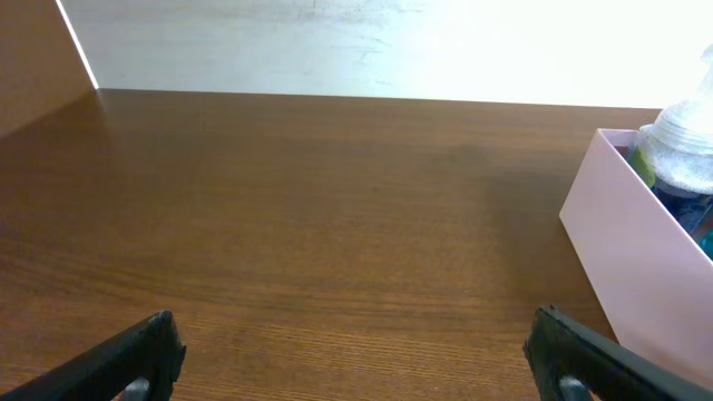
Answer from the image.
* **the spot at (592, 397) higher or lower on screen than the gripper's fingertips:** lower
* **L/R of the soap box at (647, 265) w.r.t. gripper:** right
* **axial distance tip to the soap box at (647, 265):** 11 centimeters
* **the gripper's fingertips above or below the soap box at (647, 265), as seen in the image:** below
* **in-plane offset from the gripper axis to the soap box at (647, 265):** right: 18 centimeters; down: 6 centimeters
